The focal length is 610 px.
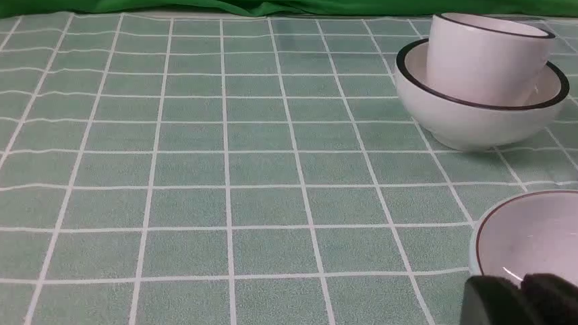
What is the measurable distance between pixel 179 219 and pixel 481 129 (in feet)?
0.633

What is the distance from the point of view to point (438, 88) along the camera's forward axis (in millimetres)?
404

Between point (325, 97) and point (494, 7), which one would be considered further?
point (494, 7)

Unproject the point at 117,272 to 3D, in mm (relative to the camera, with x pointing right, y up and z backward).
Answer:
(-86, -55, -302)

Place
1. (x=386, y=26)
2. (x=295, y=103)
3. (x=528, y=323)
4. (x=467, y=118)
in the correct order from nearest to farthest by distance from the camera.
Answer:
(x=528, y=323) → (x=467, y=118) → (x=295, y=103) → (x=386, y=26)

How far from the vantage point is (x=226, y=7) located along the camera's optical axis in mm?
598

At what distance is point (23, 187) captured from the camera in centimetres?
35.2

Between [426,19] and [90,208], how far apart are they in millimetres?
421

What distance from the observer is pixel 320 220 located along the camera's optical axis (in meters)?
0.351

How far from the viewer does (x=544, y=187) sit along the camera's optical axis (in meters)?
0.396

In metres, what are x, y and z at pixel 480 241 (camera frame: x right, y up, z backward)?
(0.090, -0.037, -0.287)

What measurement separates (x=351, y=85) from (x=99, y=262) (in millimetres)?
265

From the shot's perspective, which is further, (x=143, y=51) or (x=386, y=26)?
(x=386, y=26)

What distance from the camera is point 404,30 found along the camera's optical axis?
0.600m

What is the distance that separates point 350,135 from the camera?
43.2 centimetres

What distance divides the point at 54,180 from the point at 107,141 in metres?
0.050

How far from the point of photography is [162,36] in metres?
0.548

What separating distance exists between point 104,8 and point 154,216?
1.015 ft

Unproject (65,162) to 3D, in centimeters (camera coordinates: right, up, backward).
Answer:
(-13.9, 0.0, -37.6)

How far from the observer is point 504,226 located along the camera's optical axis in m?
0.305

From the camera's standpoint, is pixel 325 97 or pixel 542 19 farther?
pixel 542 19

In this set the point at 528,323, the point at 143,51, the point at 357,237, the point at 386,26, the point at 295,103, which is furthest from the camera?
the point at 386,26

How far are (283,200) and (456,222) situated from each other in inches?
4.01
